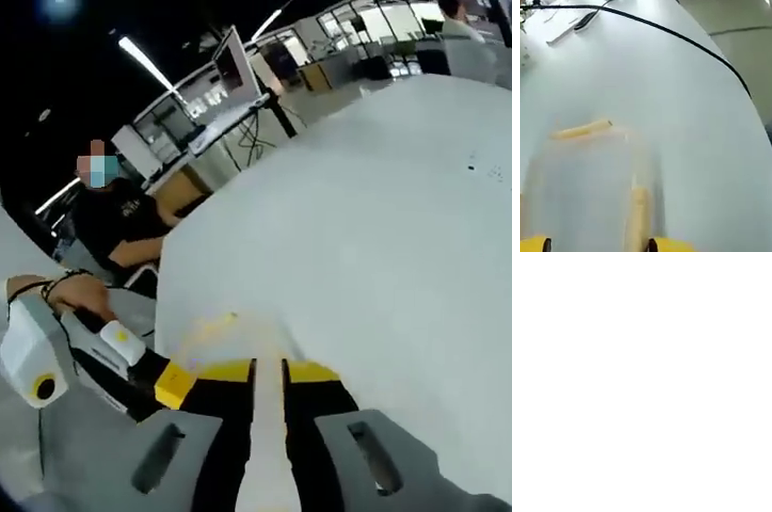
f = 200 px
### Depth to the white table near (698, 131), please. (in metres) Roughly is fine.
0.22 metres.

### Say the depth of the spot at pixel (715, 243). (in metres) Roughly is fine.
0.15 metres.

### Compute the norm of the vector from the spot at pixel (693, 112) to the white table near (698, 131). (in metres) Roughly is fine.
Best guess: 0.03 metres.

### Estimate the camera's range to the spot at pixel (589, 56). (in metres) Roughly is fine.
It's about 0.41 metres away.

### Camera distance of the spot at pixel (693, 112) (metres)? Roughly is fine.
Estimated at 0.24 metres.

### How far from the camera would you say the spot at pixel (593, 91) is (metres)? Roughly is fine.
That's 0.32 metres.

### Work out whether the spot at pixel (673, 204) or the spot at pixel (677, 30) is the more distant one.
The spot at pixel (677, 30) sits farther back.

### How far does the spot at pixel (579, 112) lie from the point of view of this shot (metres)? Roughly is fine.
I'd estimate 0.30 metres.

